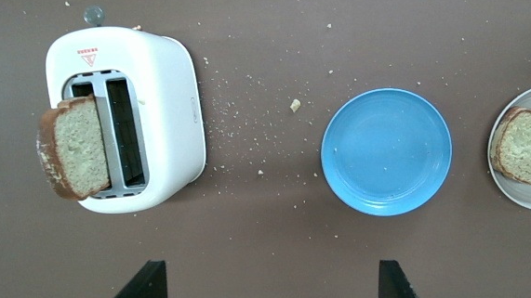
To retreat from the toaster, should a gripper at the image's centre head left or right in the picture? Answer: right
If this photo were printed and then turned round through a full circle, which side would the toaster be on, left or right? Answer: left
